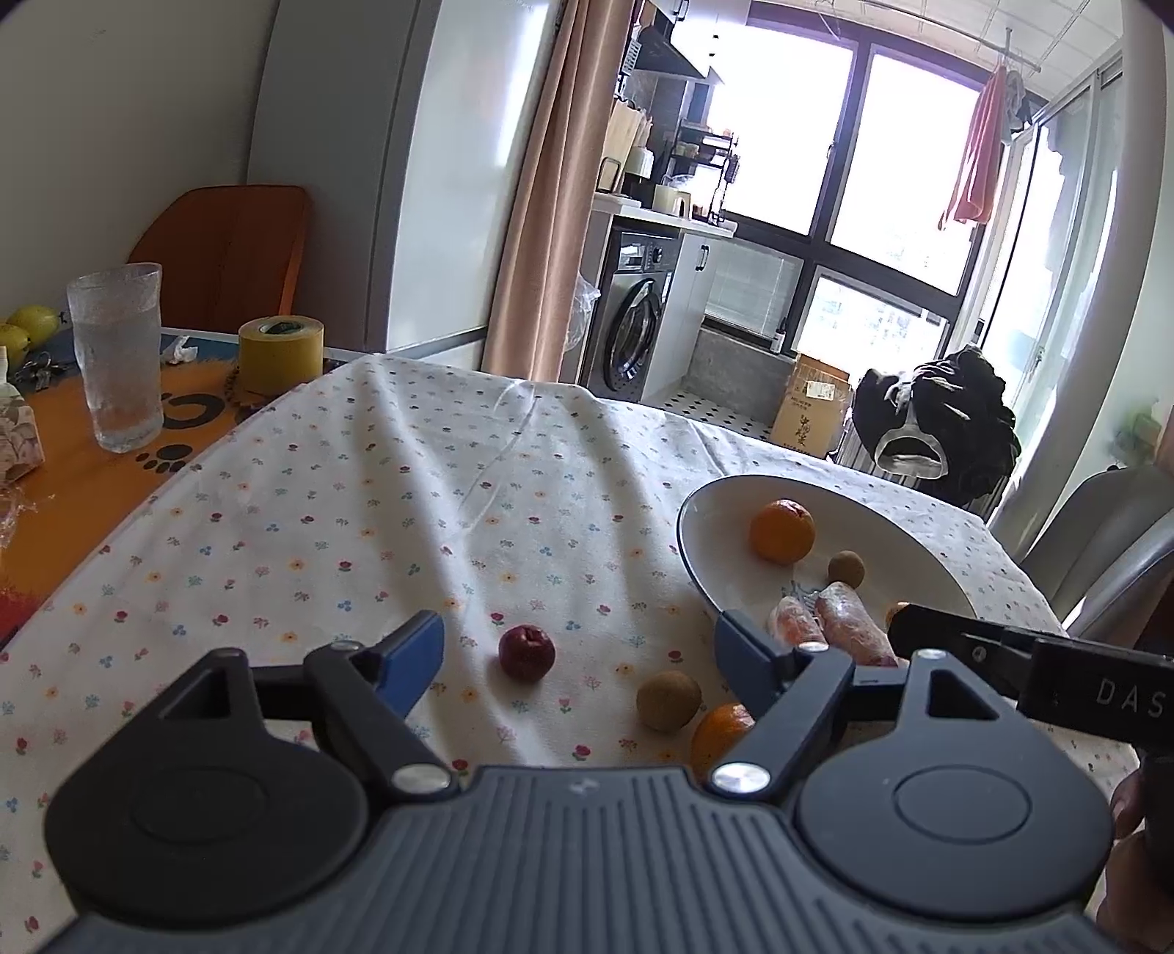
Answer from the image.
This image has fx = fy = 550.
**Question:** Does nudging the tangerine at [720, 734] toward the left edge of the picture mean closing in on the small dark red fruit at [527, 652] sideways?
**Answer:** yes

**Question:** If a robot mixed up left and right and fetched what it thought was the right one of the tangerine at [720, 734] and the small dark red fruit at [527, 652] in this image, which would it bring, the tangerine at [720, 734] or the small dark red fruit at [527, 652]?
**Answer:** the small dark red fruit

